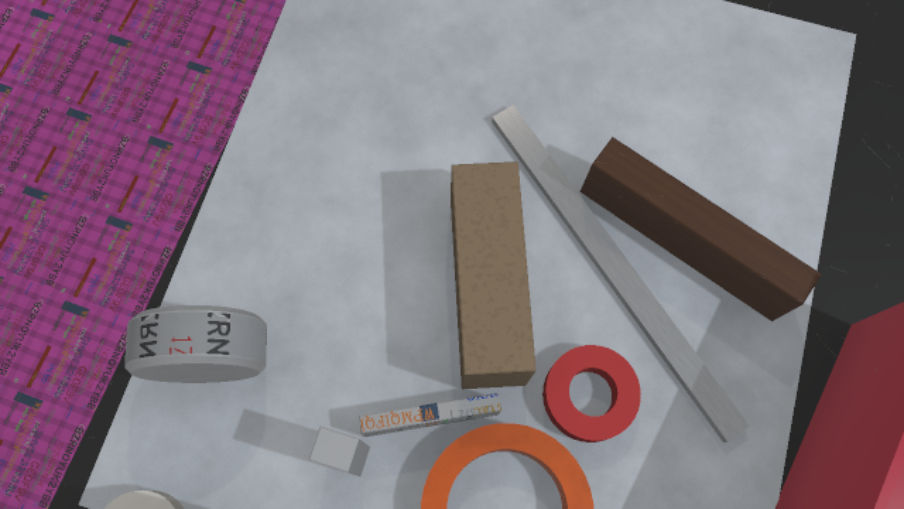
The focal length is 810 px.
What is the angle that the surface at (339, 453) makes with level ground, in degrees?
0
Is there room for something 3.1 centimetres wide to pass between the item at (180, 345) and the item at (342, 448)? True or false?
true
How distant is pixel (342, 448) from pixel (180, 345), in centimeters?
11.2
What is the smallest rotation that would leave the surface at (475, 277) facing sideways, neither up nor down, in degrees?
90
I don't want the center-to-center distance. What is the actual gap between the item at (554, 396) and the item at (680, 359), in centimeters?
2.7
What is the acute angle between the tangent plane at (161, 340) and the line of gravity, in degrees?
78
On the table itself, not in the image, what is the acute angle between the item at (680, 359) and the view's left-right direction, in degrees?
57
